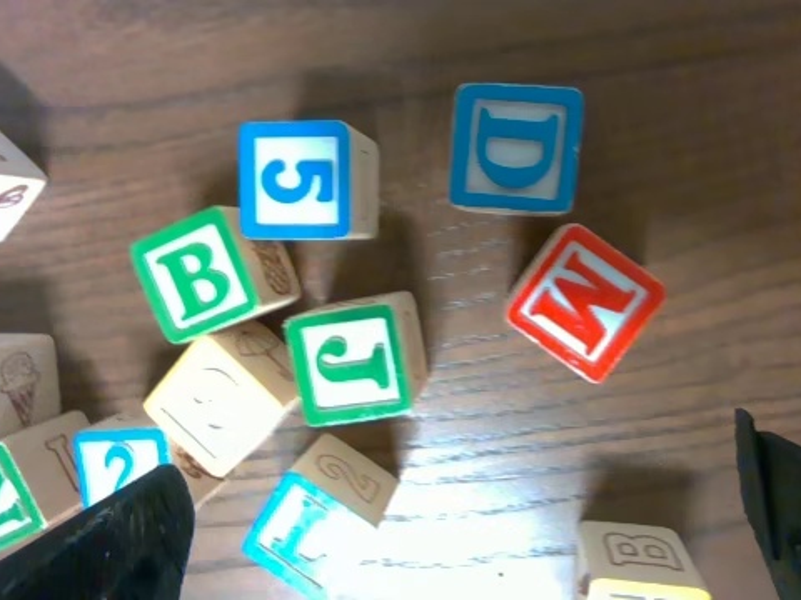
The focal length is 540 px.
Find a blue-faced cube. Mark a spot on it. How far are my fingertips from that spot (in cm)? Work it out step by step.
Where the fingertips would meet: at (447, 496), depth ≈ 9.5 cm
Blue-faced cube: at (307, 159), depth ≈ 13.8 cm
Forward = object depth − fingertip depth = 13.8 − 9.5 = 4.3 cm
Right of the fingertips ≈ -3.6 cm
Down from the fingertips ≈ -7.0 cm
Straight-line distance = √(forward² + right² + down²) = √(4.3² + (-3.6)² + (-7.0)²) = 9.0 cm
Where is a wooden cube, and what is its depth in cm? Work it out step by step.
Pixel: (217, 277)
Opposite edges: (147, 295), (279, 244)
Size in pixels = √((279 − 147)² + (295 − 244)²) = 142 px
Physical size ≈ 3.9 cm
Depth = focal length × physical size / size in pixels = 540 × 3.9 / 142 = 14.8 cm
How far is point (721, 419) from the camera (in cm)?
16.2
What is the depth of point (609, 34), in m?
0.155
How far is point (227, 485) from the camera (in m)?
0.184
